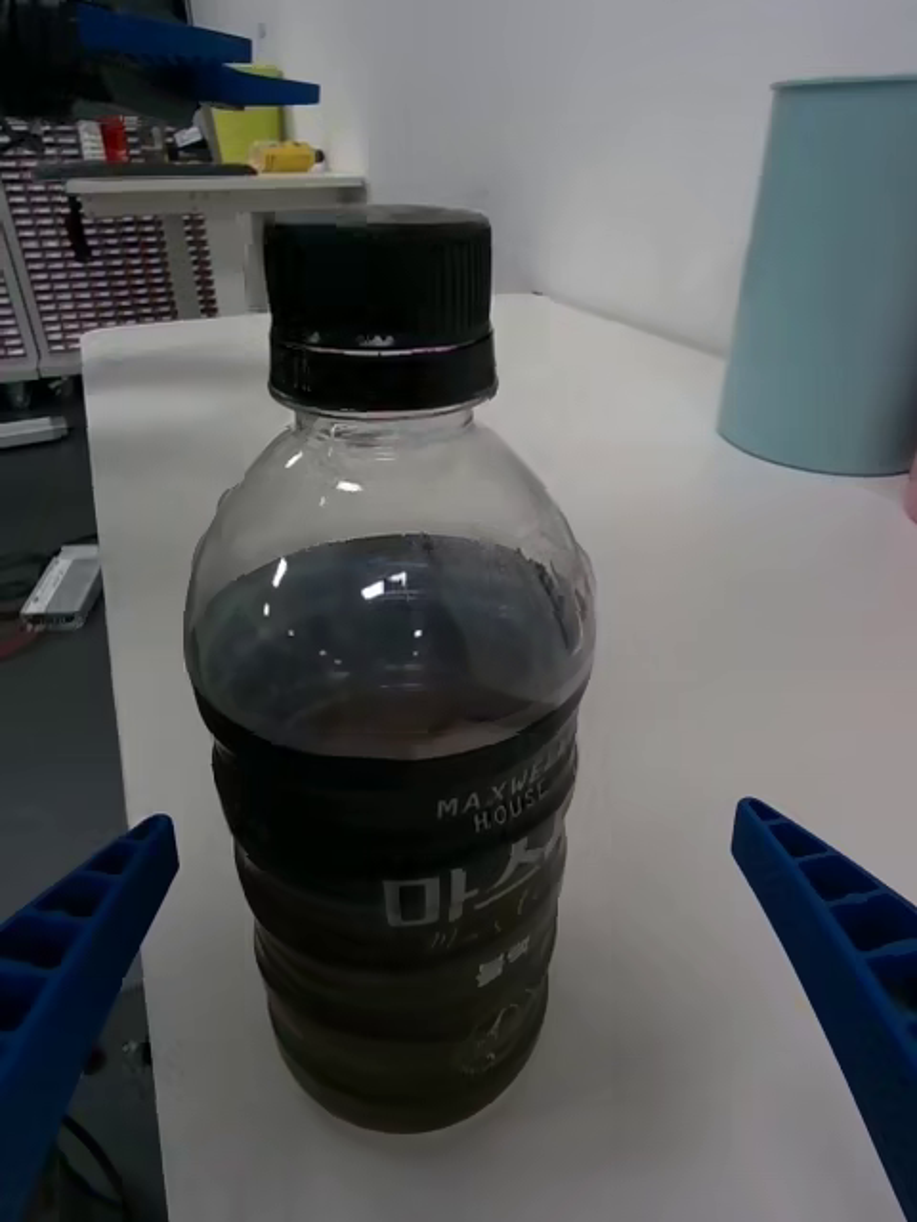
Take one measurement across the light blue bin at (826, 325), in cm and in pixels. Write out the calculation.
True size ~ 22.6 cm
Opposite edges: (817, 81), (817, 470)
Apparent size = 470 - 81 = 389 px
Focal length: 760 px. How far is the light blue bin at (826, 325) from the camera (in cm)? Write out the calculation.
Depth = focal length * true size / apparent size = 760 * 22.6 / 389 = 44.2 cm
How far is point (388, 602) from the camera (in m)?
0.104
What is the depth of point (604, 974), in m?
0.201
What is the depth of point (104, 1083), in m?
0.763
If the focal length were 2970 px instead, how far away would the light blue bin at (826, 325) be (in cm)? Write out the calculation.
Depth = focal length * true size / apparent size = 2970 * 22.6 / 389 = 172.6 cm
